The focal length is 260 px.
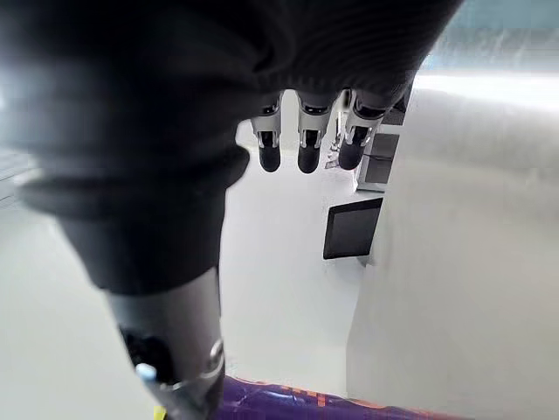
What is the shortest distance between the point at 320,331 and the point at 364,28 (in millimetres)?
895

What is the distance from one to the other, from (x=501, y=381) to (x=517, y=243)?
105 millimetres

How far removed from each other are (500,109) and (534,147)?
0.073m

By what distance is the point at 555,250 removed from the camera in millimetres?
167

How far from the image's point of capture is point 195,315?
0.070 meters

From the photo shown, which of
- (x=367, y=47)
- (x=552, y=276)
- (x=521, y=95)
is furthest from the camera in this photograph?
(x=521, y=95)

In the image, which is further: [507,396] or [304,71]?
[507,396]

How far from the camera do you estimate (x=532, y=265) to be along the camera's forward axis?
18.5 cm

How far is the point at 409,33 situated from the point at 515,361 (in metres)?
0.238

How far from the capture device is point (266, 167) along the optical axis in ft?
0.674

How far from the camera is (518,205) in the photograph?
0.210m

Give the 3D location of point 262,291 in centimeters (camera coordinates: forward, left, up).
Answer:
(96.3, 3.5, -26.2)

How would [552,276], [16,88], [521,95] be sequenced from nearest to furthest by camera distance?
[16,88]
[552,276]
[521,95]

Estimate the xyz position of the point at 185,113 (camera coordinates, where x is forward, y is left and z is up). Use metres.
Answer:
(0.048, 0.016, 0.019)

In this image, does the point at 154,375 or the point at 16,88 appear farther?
the point at 154,375

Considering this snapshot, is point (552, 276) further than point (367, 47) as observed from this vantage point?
Yes

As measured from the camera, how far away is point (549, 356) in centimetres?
15.8

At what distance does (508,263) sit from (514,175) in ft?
0.247

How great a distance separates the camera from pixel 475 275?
9.99 inches

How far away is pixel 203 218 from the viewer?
0.197 feet

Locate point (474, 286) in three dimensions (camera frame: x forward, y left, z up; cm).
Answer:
(25.3, -19.5, -6.4)

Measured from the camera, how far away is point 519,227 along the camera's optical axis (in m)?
0.205
